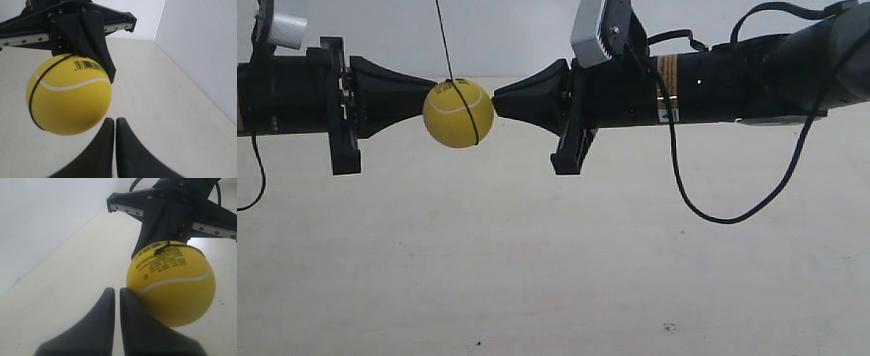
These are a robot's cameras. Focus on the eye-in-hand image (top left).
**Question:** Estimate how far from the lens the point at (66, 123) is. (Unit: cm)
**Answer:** 11.5 cm.

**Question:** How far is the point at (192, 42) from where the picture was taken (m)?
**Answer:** 0.616 m.

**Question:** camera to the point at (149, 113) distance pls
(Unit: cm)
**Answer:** 43.7 cm.

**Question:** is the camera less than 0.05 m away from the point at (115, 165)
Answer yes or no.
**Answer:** No.

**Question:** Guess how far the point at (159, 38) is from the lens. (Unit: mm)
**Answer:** 843 mm.

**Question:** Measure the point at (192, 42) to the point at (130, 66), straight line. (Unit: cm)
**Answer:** 22.2 cm.

